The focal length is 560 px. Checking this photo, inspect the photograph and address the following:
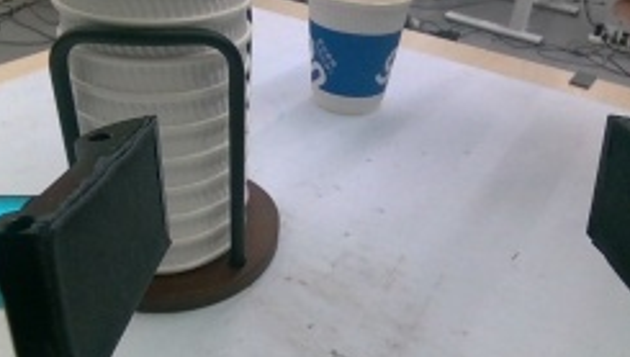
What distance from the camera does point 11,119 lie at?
39.1 centimetres

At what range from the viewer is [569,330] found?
0.266 meters

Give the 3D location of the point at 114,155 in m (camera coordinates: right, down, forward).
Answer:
(-0.030, -0.004, 0.085)

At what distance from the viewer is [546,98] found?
49.4 cm

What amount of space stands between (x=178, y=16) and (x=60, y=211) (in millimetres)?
143

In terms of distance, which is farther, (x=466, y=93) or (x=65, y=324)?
(x=466, y=93)

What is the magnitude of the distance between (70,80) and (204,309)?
0.381ft

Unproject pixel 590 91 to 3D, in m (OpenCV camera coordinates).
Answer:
(0.271, -0.086, 0.537)

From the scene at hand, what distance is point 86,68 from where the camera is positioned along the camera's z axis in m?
0.208

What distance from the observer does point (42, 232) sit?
0.217 ft

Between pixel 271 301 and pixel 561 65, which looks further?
pixel 561 65

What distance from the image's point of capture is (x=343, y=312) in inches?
10.46

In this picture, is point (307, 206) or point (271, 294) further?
point (307, 206)

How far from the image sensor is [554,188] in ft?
1.211

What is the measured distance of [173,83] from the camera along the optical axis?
211mm

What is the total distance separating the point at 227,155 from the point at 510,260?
0.166 m

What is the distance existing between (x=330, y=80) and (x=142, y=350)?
0.808 feet

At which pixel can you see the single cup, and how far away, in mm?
[358, 42], 394 mm
